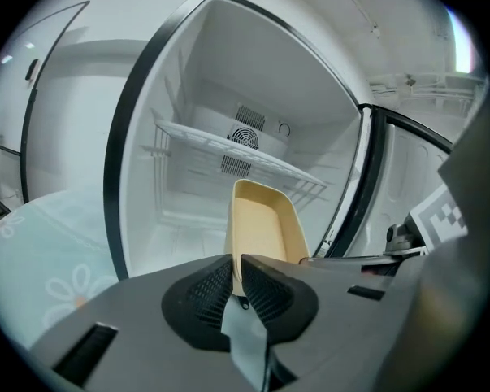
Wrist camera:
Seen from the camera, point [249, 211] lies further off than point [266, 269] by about 117 millimeters.
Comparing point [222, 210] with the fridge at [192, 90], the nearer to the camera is the fridge at [192, 90].
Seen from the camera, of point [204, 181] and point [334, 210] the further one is point [204, 181].
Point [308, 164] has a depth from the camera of 329 millimeters.
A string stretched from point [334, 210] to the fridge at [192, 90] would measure 425 millimeters.
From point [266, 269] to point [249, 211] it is 120 millimeters.
